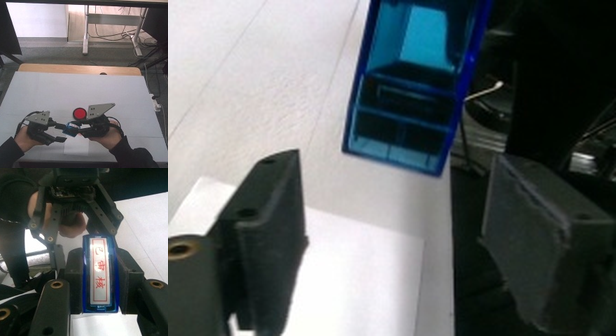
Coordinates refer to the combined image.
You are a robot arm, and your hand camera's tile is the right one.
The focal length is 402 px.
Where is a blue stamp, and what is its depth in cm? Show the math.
Position in the image: (412, 84)
Edge pixels: (360, 61), (467, 89)
Apparent span = sqrt((467 - 360)^2 + (89 - 61)^2) = 111 px
Real span: about 3.1 cm
Distance from the camera = focal length * real span / apparent span = 402 * 3.1 / 111 = 11.2 cm
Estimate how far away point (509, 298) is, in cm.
23.8
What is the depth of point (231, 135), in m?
0.283
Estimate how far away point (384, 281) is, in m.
0.234
